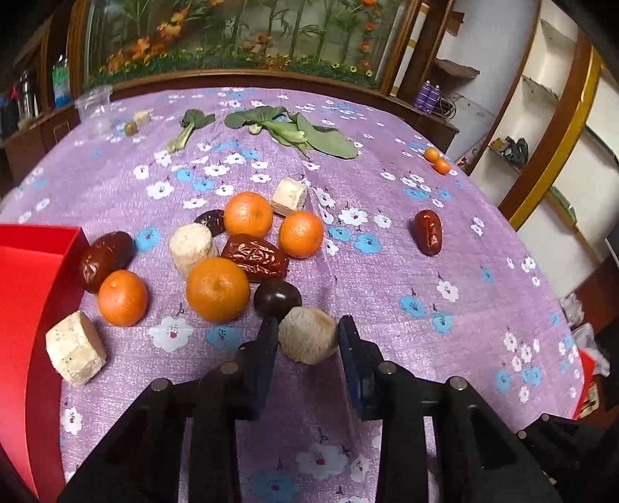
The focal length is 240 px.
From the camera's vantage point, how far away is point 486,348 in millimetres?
157

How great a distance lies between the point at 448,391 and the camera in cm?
6.1

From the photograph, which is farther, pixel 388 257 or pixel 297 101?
pixel 297 101

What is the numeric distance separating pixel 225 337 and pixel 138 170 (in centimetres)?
21.8

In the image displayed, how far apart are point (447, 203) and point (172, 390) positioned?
1.224 feet

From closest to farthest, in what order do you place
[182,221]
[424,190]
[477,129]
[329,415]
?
[329,415]
[182,221]
[424,190]
[477,129]

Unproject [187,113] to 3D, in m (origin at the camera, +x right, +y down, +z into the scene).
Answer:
(-0.193, -0.234, 0.290)

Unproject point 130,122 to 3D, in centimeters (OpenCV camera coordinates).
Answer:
(-28.1, -21.8, 24.7)

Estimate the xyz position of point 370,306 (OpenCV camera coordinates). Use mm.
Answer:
(44, 32, 161)

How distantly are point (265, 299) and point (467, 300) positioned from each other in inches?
7.26

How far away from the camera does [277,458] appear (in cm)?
8.8

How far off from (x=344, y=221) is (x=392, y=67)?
143.8cm

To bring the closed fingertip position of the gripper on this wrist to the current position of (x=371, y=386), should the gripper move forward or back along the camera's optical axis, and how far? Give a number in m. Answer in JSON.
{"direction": "back", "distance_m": 0.059}

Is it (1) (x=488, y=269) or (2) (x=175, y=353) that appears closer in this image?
(2) (x=175, y=353)

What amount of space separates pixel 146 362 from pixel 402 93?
1.816 meters

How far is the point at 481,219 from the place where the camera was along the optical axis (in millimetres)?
309

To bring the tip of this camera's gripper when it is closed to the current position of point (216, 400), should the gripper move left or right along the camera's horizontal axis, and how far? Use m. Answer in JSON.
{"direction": "left", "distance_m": 0.028}

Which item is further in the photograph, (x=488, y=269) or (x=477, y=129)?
(x=477, y=129)

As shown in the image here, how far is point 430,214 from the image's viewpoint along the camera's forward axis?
0.698 feet

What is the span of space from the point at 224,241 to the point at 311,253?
65 millimetres

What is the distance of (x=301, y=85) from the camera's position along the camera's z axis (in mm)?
1005

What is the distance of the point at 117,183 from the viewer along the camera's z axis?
7.21 inches

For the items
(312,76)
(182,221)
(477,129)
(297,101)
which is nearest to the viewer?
(182,221)

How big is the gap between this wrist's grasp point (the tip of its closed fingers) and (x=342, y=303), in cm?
3.6

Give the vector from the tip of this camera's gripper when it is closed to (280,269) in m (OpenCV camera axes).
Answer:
(-0.017, -0.029, 0.018)

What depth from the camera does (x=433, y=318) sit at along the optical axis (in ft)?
0.543

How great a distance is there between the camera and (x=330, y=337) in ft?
0.377
